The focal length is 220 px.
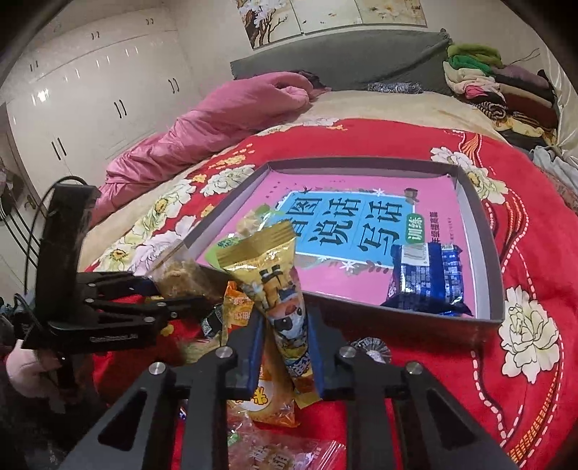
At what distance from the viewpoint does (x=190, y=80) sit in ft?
6.700

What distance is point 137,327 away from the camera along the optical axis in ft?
0.367

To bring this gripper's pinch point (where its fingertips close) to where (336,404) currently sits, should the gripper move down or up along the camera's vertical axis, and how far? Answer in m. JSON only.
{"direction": "down", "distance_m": 0.063}

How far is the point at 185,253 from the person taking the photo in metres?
0.179

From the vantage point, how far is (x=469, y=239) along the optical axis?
160 mm

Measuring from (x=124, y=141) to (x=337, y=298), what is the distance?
100.40 inches

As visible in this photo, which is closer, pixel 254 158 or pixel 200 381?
pixel 200 381

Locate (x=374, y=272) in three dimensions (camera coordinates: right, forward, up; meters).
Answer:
(0.073, 0.175, -0.016)

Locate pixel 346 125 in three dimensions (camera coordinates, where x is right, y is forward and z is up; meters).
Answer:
(0.164, 0.516, 0.347)

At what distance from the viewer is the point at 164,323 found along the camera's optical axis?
14.8 centimetres

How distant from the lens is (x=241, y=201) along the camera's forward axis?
0.314 meters

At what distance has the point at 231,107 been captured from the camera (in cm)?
64.8

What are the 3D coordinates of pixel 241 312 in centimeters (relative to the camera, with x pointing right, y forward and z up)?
(-2.9, 13.5, -3.8)

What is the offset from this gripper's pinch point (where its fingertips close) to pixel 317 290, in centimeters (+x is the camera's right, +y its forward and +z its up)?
(2.4, 5.0, 0.6)

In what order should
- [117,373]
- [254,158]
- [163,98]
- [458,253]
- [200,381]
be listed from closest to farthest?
[200,381] → [458,253] → [117,373] → [254,158] → [163,98]

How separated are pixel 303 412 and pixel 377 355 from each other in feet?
0.204

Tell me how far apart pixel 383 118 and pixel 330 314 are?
67.3 centimetres

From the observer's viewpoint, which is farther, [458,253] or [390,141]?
[390,141]

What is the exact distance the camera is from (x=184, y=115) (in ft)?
2.132

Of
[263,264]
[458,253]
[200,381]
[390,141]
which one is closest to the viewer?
[200,381]

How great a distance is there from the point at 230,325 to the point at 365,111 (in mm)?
861

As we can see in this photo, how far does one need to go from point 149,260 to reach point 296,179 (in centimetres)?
25.0

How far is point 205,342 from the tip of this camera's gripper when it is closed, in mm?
72

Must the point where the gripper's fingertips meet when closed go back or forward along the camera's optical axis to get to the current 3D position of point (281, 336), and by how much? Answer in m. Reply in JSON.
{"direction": "back", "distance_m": 0.024}

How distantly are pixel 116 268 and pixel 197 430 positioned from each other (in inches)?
14.62

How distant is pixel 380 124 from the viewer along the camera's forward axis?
476mm
